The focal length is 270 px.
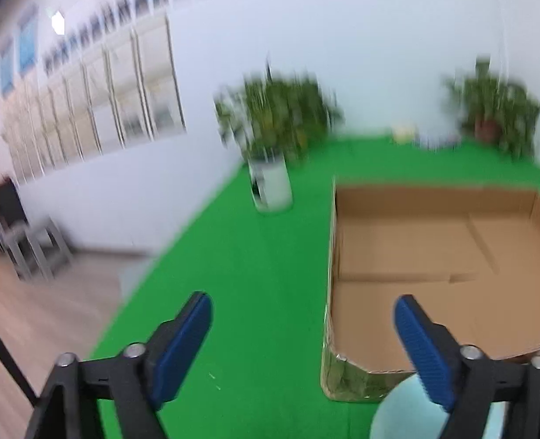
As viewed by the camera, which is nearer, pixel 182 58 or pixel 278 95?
pixel 278 95

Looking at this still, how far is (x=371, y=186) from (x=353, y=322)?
9.98 inches

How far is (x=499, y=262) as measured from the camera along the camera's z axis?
0.315 m

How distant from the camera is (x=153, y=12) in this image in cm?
122.1

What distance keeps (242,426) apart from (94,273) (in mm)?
2346

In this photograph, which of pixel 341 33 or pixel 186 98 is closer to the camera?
pixel 341 33

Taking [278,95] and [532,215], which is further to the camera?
[278,95]

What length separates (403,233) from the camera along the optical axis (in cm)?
44.3

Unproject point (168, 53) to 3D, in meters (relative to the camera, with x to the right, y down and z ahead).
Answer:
(-0.650, -1.000, 1.333)

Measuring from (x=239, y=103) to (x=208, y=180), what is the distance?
61.2 centimetres

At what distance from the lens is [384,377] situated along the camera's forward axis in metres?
0.172

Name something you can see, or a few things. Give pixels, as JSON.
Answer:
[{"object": "grey stool", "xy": [37, 250]}]

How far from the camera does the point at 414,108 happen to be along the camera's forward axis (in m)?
1.090

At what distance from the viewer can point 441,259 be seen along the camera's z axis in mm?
362

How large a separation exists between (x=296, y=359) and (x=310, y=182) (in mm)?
561

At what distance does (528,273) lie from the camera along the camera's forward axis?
0.272 meters

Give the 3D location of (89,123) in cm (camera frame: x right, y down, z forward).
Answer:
(-155.4, -79.3, 178.7)

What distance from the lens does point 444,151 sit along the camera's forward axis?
910 mm
